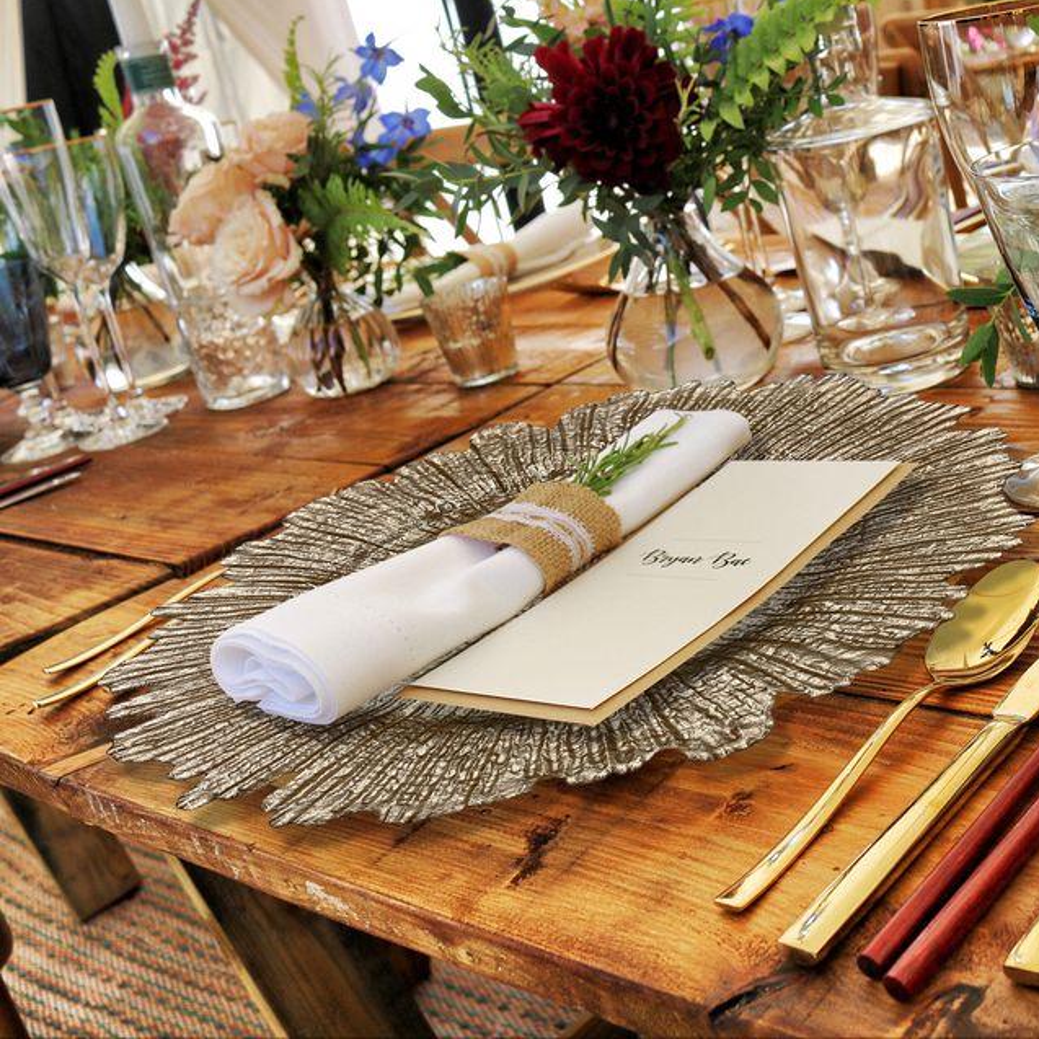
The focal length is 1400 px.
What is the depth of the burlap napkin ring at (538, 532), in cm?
69.7
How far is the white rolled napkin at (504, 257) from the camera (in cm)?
161.9
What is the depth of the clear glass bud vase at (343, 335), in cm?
140.9
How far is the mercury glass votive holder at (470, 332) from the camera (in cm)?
130.5
